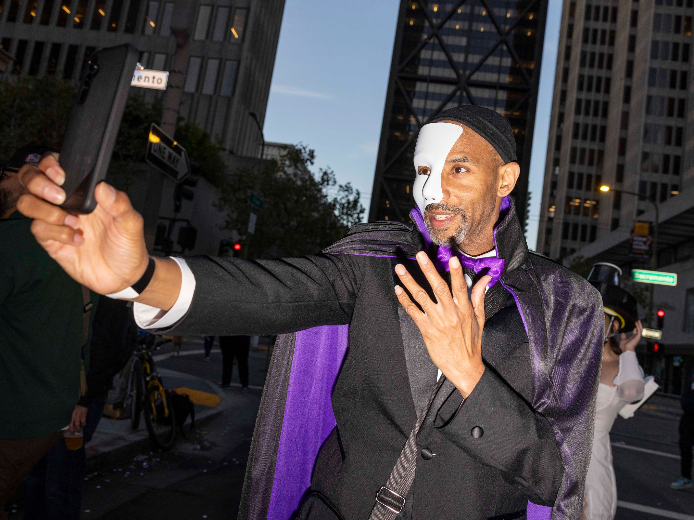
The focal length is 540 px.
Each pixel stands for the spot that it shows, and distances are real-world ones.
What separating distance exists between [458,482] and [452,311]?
48cm

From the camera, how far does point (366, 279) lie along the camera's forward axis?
1.67 metres

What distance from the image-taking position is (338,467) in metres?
1.58

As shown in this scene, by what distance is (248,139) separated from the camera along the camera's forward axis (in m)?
45.0

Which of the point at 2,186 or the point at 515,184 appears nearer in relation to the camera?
the point at 515,184

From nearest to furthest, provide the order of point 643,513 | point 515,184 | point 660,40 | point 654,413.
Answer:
point 515,184 → point 643,513 → point 654,413 → point 660,40

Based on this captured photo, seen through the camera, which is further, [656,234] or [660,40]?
[660,40]

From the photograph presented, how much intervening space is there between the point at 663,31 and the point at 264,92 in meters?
47.8

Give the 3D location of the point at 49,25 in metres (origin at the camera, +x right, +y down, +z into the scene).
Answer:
(-22.84, -18.01, 41.32)

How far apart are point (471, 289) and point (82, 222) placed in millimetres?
1101

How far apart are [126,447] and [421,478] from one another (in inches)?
194

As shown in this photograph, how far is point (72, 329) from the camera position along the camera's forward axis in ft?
8.59

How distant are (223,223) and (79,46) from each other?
20.6 m

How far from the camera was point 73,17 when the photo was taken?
41.3 meters

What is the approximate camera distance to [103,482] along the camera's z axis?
15.8 feet

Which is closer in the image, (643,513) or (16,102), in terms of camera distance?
(643,513)

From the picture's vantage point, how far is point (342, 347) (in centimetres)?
186

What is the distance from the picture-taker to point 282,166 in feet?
104

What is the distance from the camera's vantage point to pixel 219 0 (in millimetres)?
41429

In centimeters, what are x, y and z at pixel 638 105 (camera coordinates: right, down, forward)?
(3441, -1829, 6474)

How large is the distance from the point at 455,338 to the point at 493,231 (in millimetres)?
679

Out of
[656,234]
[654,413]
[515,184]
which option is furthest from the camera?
[656,234]

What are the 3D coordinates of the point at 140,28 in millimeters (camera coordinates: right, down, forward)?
(-15930, -17885, 41633)
